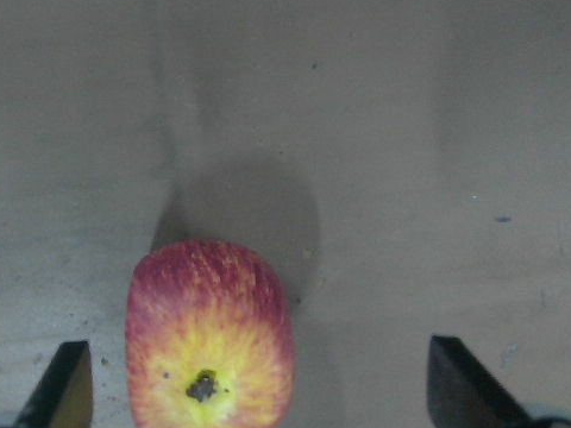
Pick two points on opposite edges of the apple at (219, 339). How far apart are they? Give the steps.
Actual span ~ 5.4 cm
Edges: (126, 339), (292, 339)
Apparent span = 292 - 126 = 166 px
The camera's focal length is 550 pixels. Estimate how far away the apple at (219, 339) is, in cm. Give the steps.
Distance = focal length * actual span / apparent span = 550 * 5.4 / 166 = 17.9 cm
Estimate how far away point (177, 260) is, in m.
0.192
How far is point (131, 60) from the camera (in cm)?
21.9
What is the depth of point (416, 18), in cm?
21.9
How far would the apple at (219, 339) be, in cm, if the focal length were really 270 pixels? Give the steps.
Distance = focal length * actual span / apparent span = 270 * 5.4 / 166 = 8.8 cm
